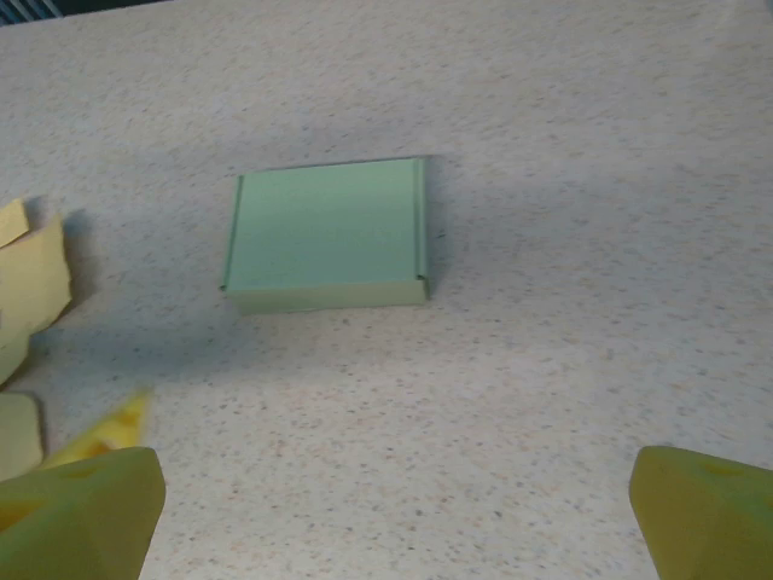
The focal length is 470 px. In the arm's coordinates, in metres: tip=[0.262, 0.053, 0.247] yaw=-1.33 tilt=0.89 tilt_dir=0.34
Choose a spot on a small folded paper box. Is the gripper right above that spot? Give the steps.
Small folded paper box: pixel (326, 233)
Where the gripper would land: (440, 495)
Offset right in the image: about -0.072 m
Offset up in the image: about 0.177 m
Image right, in the arm's axes = (cos(yaw), sin(yaw)) = (cos(-1.33), sin(-1.33)) = (0.238, -0.971)
Image up, in the arm's axes = (-sin(yaw), cos(yaw)) = (0.971, 0.238)
Move = offset right * image right + offset up * image up = -0.072 * (0.238, -0.971) + 0.177 * (0.971, 0.238) = (0.155, 0.112) m
New position = tip + move = (0.262, 0.053) + (0.155, 0.112) = (0.417, 0.165) m
Length of the move = sqrt(0.155^2 + 0.112^2) = 0.191 m
Lined up (within 0.02 m)? 0.191 >= 0.02, so no
